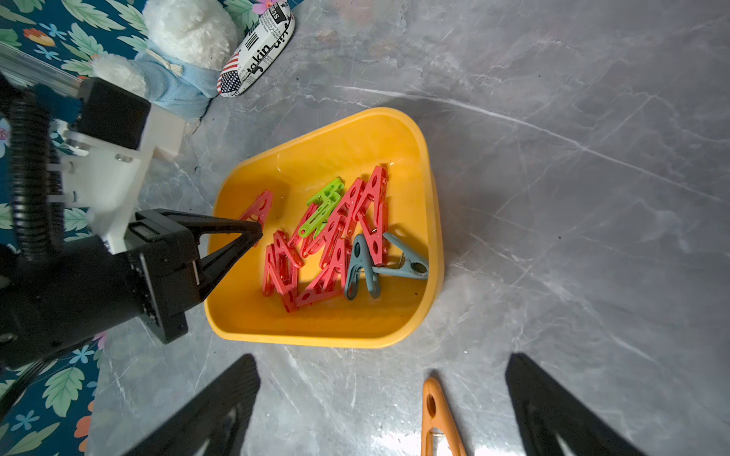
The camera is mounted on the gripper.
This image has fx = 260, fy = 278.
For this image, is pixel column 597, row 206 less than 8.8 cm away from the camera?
no
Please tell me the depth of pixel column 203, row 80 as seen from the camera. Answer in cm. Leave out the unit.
41.4
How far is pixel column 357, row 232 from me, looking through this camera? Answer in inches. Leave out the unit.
10.3
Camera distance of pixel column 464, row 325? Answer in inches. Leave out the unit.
7.9
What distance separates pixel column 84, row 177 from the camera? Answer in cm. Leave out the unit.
14.3
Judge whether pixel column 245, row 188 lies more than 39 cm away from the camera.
no
